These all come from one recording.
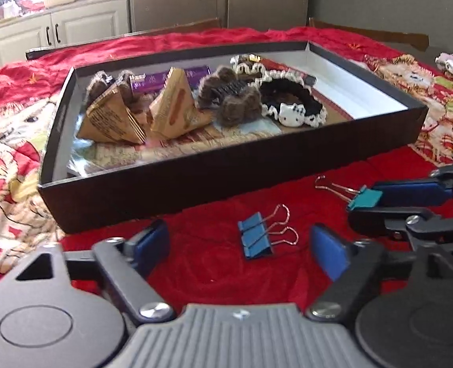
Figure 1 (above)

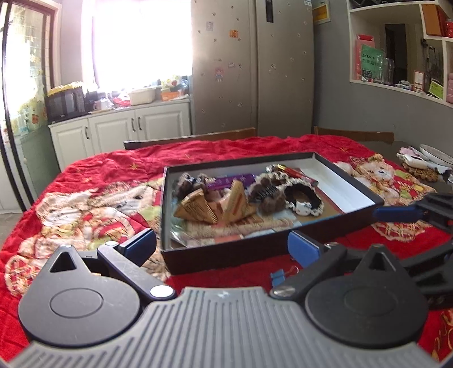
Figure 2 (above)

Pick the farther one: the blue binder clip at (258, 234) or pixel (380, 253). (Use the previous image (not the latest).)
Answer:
the blue binder clip at (258, 234)
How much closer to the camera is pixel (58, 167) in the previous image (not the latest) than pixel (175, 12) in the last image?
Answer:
140.4 centimetres
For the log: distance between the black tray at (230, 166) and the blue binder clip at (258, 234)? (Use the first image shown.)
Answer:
4.4 centimetres
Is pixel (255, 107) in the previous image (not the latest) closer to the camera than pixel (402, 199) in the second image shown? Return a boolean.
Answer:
true
